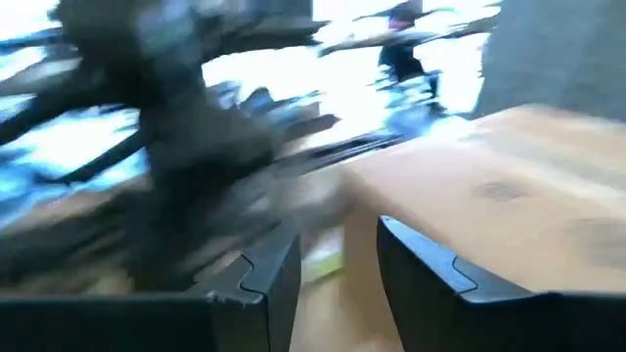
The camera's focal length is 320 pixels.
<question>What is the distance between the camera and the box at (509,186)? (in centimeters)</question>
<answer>Depth: 24.1 centimeters.</answer>
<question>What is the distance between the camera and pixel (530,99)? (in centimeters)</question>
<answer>Depth: 146.2 centimeters.</answer>
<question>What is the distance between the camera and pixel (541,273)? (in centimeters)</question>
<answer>Depth: 16.7 centimeters.</answer>
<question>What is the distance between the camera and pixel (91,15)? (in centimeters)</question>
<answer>Depth: 14.8 centimeters.</answer>
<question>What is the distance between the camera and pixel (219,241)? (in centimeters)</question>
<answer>Depth: 16.8 centimeters.</answer>
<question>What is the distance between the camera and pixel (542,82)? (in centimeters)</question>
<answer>Depth: 139.7 centimeters.</answer>
